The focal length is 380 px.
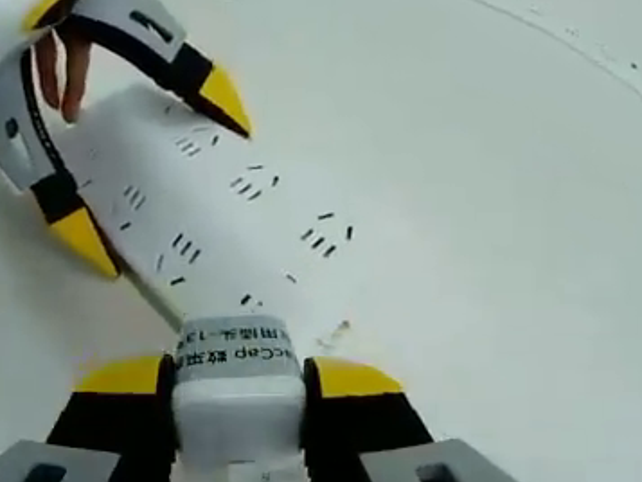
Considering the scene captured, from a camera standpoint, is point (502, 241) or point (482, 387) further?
point (502, 241)

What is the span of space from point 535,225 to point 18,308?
328 mm

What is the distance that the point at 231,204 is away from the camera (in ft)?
0.586

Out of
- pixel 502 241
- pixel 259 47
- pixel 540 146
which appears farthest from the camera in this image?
pixel 259 47

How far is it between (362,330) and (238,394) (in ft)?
0.343

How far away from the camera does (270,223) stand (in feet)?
0.571

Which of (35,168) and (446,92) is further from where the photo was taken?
(446,92)

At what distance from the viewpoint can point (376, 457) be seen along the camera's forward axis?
0.221 feet

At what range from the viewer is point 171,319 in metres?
0.189

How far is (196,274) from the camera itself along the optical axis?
16.8 centimetres

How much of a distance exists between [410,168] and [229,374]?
0.168 meters

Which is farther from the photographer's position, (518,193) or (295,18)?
(295,18)

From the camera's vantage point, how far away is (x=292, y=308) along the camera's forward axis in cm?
15.7

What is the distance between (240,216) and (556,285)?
0.592ft

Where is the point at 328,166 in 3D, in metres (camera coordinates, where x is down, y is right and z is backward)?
(-0.044, 0.005, -0.224)

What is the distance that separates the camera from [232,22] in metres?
0.291

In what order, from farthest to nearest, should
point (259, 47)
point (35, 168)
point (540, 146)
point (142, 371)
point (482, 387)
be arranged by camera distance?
point (259, 47) > point (540, 146) > point (482, 387) > point (35, 168) > point (142, 371)

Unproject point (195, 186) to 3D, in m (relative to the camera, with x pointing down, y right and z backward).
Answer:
(-0.028, -0.064, -0.184)

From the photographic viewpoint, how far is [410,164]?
22.3 cm

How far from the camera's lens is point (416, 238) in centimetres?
20.3

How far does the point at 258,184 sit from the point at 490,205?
0.135 metres

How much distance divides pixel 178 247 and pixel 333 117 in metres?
0.131

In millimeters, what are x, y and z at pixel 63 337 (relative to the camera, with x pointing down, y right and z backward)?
(63, -147, -182)
